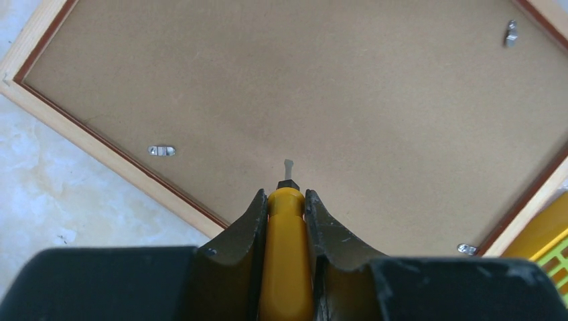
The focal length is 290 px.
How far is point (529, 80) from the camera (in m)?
0.260
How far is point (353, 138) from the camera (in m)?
0.255
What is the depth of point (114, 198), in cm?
25.6
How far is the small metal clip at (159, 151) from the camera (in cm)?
24.7
